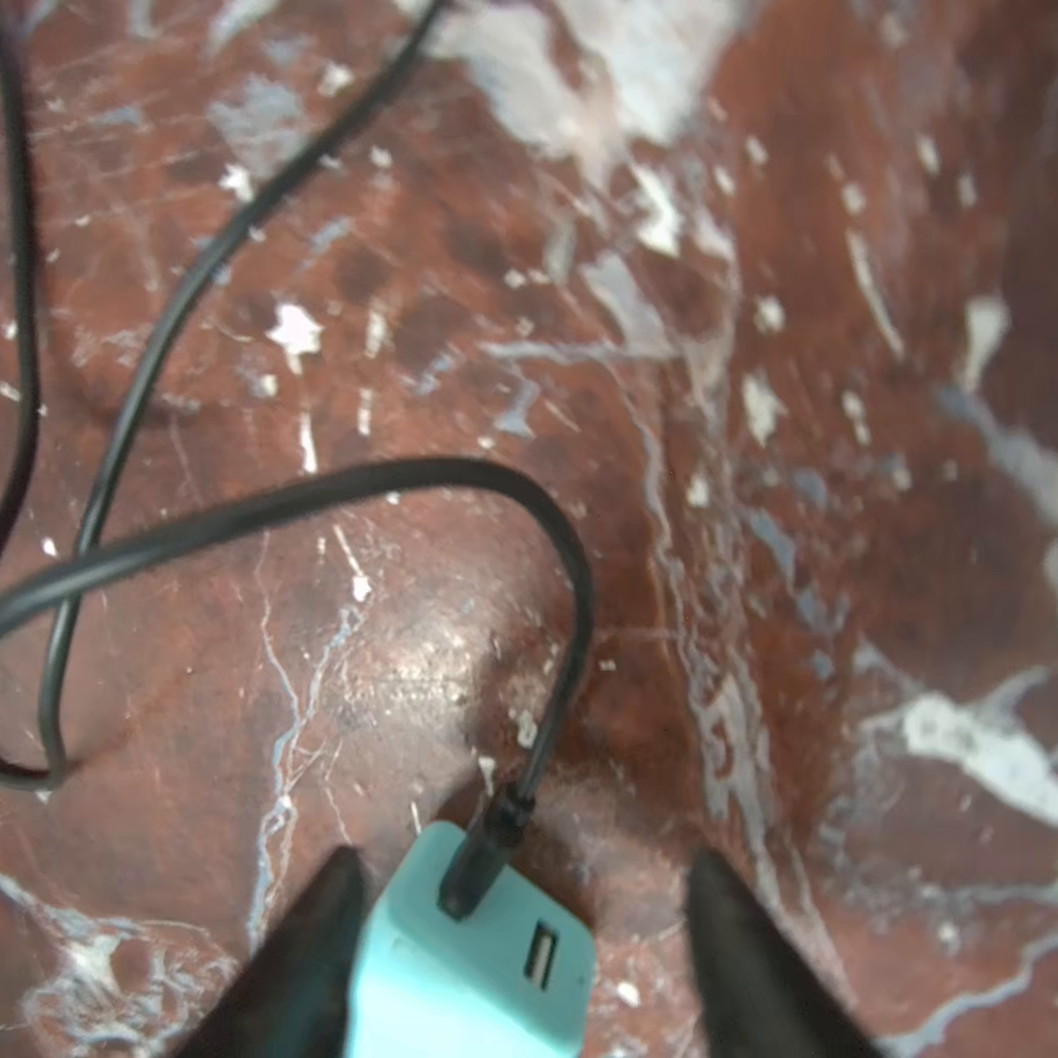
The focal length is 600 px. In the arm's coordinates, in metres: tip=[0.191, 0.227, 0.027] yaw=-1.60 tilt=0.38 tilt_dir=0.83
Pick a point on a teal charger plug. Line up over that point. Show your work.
Teal charger plug: at (473, 952)
Where the gripper would land: (554, 793)
Error right in the image ≈ -0.009 m
Error up in the image ≈ -0.015 m
Image right, in the arm's axes = (cos(yaw), sin(yaw)) = (cos(-1.60), sin(-1.60)) = (-0.029, -1.000)
Image up, in the arm's axes = (-sin(yaw), cos(yaw)) = (1.000, -0.029)
Move = error right * image right + error up * image up = -0.009 * (-0.029, -1.000) + (-0.015) * (1.000, -0.029) = (-0.015, 0.009) m
New position = tip + move = (0.191, 0.227) + (-0.015, 0.009) = (0.176, 0.236) m
Length of the move = sqrt((-0.015)^2 + 0.009^2) = 0.017 m
Lined up before the move (within 0.02 m)? 0.017 < 0.02, so yes
